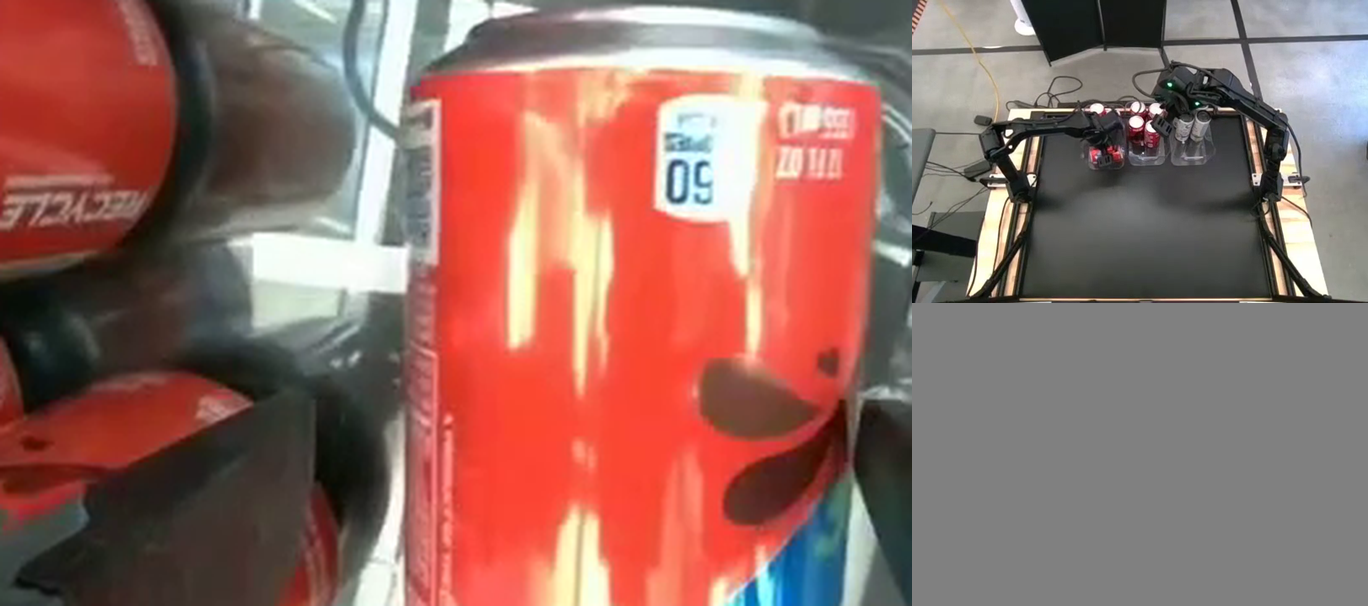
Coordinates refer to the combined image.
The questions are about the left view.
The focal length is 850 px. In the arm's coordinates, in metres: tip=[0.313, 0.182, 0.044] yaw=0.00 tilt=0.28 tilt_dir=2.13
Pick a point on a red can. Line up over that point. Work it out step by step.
Red can: pixel (636, 340)
Going straight down, the gripper lands at: (591, 440)
Offset right in the picture ~ 0.006 m
Offset up in the picture ~ 0.017 m
Picture right, in the arm's axes = (cos(yaw), sin(yaw)) = (cos(0.00), sin(0.00)) = (1.000, 0.000)
Picture up, in the arm's axes = (-sin(yaw), cos(yaw)) = (0.000, 1.000)
Move = offset right * picture right + offset up * picture up = 0.006 * (1.000, 0.000) + 0.017 * (0.000, 1.000) = (0.006, 0.017) m
Target = tip + move = (0.313, 0.182) + (0.006, 0.017) = (0.319, 0.199) m
Distance to move = sqrt(0.006**2 + 0.017**2) = 0.018 m
Lined up before moving (within 0.02 m)? 0.018 < 0.02, so yes
